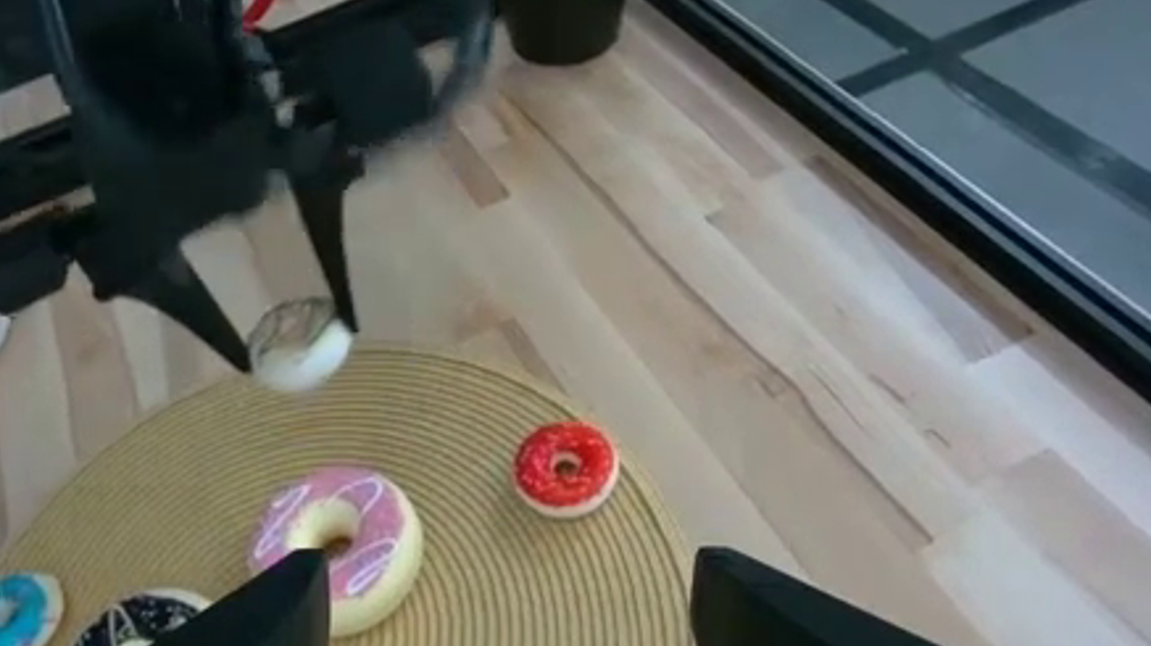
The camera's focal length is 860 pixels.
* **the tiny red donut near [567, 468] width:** 48 mm
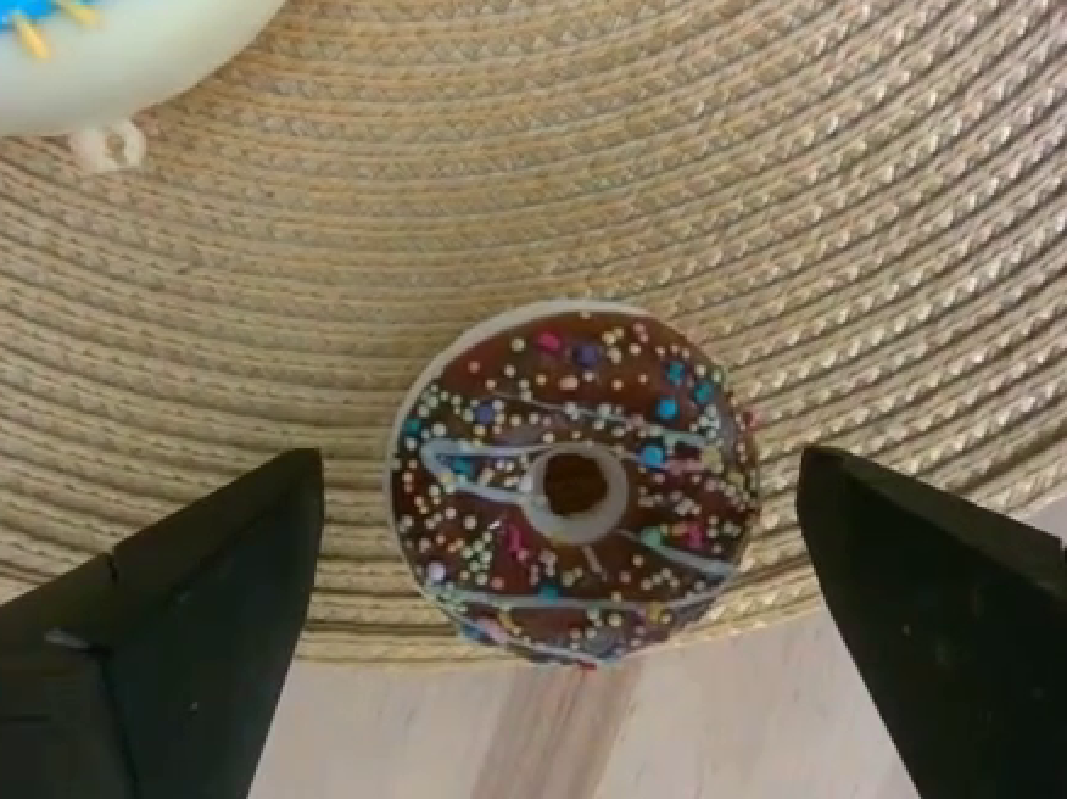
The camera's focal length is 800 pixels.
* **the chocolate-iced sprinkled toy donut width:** 44 mm
